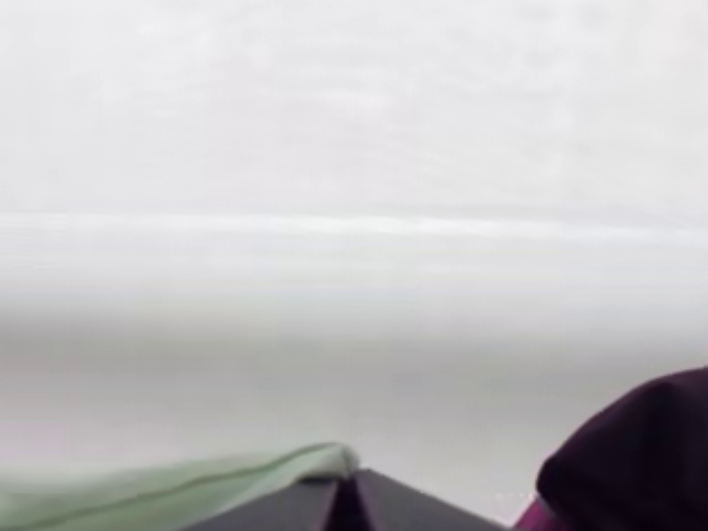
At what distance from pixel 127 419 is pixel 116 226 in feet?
0.558

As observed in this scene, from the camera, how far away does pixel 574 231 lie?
1.555 feet

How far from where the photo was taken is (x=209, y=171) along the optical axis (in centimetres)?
48.4

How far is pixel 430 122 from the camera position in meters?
0.454

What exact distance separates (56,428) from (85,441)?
0.028m

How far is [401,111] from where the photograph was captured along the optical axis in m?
0.452

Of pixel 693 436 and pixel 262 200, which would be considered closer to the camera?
pixel 693 436

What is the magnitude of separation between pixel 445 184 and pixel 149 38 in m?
0.207

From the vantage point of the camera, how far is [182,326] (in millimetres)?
540

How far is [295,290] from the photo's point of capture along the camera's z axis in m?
0.517

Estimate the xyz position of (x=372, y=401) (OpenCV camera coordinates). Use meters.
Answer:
(0.014, 0.099, 0.548)

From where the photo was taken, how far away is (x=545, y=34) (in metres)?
0.419

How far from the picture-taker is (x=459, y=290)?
19.78 inches

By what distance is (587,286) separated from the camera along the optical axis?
489mm

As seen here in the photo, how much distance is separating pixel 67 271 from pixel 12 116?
121 millimetres

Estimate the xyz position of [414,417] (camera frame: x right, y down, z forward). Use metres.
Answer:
(0.045, 0.111, 0.549)

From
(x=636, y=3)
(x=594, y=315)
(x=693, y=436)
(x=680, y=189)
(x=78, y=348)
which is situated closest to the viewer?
(x=693, y=436)

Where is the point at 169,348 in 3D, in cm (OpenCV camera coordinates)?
(-13.7, 6.1, 55.0)

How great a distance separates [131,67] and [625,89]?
0.304 m

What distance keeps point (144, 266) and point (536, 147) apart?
0.277 meters

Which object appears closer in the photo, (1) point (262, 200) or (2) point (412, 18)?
(2) point (412, 18)

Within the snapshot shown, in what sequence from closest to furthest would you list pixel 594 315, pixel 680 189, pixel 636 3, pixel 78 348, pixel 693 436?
1. pixel 693 436
2. pixel 636 3
3. pixel 680 189
4. pixel 594 315
5. pixel 78 348
